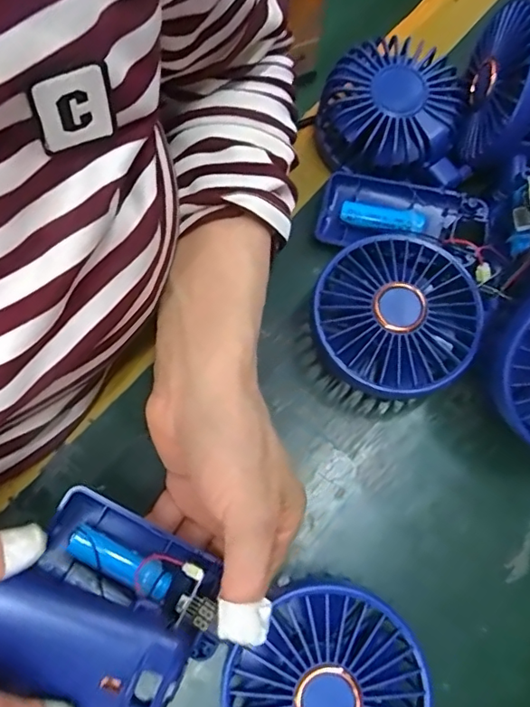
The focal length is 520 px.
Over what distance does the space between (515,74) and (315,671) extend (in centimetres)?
29.9

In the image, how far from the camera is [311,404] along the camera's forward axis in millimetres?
296

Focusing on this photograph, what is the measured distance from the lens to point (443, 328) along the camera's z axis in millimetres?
263

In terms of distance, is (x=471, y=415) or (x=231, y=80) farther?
(x=471, y=415)

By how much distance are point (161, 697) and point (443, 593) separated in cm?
14.7

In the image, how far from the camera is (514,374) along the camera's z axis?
231 mm

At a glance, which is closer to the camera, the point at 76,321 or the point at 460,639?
the point at 76,321

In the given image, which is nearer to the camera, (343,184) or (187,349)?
(187,349)

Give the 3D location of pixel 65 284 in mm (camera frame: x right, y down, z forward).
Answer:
(-69, -24, 180)

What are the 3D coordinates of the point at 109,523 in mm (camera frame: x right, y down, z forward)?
(-72, 79, 242)

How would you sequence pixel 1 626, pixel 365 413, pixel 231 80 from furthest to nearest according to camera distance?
pixel 365 413 > pixel 231 80 > pixel 1 626

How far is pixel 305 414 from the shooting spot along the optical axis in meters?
0.293

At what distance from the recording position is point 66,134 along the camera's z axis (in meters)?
0.158

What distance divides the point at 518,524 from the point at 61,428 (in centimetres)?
24.8

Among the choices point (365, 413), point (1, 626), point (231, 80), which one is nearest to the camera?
point (1, 626)

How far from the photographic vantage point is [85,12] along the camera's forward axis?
142mm

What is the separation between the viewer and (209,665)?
258 mm

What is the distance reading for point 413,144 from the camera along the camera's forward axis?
302mm

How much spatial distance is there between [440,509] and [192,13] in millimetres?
259

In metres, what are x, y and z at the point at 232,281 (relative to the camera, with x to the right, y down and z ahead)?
(-0.015, -0.033, 0.236)

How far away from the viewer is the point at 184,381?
21.9cm

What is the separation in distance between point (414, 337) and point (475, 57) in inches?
7.51

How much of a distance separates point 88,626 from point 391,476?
16.4 centimetres
